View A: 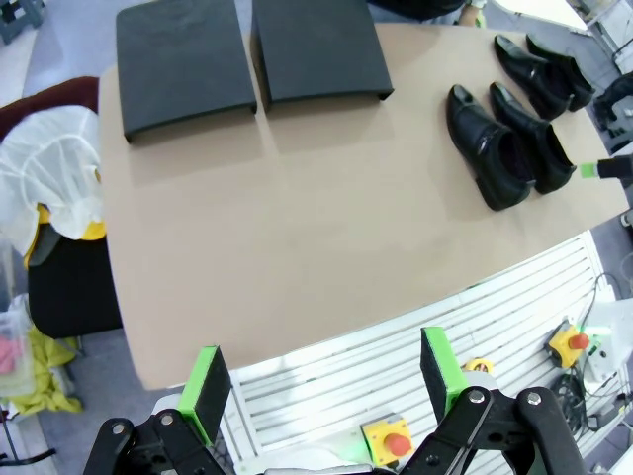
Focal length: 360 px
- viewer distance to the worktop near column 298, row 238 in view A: 21.4 inches
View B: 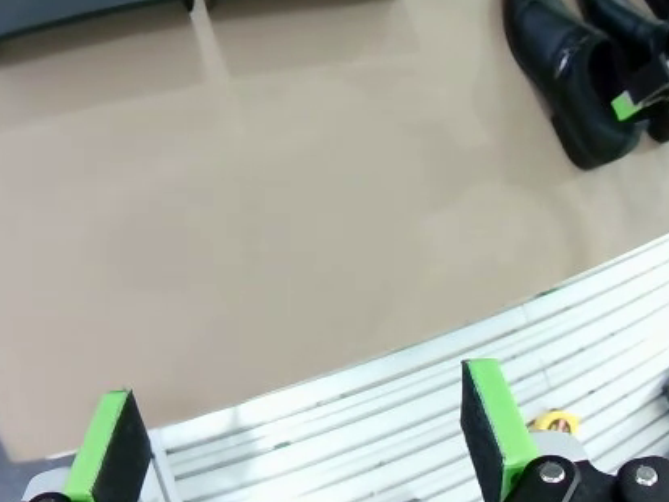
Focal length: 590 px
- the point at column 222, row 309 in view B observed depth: 20.2 inches
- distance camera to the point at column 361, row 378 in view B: 26.4 inches
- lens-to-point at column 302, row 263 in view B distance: 21.2 inches
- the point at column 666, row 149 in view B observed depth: 27.1 inches
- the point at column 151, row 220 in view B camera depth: 20.2 inches
